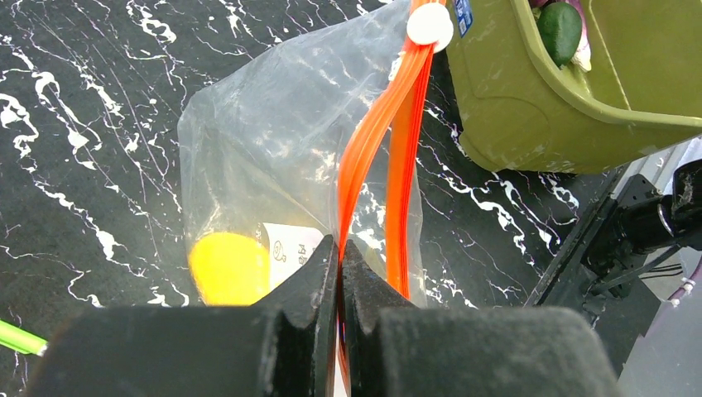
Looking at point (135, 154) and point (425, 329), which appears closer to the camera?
point (425, 329)

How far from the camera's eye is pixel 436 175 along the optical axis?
0.439 meters

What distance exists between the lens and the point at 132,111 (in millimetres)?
366

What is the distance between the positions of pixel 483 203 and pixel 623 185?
25.4cm

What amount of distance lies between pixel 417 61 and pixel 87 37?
0.413 metres

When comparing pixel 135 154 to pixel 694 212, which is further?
pixel 694 212

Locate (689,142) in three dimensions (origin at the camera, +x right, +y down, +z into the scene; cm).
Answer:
(58.5, -10.1, 60.0)

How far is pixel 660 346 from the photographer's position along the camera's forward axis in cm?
44.0

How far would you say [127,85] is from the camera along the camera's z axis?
1.229 feet

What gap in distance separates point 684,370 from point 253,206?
0.555 meters

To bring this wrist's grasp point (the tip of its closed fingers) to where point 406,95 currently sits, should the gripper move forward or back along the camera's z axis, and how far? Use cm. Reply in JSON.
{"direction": "back", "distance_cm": 1.9}

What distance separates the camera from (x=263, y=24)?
0.449 metres

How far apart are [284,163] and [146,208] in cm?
14.3

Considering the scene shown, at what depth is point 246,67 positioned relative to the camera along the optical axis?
1.379 feet

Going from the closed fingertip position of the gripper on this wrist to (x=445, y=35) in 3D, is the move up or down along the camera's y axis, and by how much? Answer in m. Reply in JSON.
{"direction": "up", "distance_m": 0.080}

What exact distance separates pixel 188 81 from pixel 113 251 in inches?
7.75

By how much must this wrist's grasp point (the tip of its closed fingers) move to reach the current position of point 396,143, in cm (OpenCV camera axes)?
(2.4, -4.4, 0.5)

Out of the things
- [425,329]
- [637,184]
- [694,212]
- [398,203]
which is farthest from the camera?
[637,184]

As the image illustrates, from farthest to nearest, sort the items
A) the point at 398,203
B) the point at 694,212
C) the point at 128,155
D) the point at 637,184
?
the point at 637,184 → the point at 694,212 → the point at 128,155 → the point at 398,203

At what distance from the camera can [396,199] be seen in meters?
0.162

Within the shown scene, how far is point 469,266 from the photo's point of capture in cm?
40.8

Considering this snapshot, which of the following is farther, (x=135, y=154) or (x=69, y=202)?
(x=135, y=154)

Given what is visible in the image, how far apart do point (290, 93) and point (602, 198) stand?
1.492ft

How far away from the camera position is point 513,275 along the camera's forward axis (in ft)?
1.374

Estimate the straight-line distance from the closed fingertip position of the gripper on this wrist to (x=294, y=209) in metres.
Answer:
0.237

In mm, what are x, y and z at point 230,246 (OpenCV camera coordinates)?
(-97, 38, 304)

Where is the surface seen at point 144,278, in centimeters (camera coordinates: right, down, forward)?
(-17.8, 6.8, 31.7)
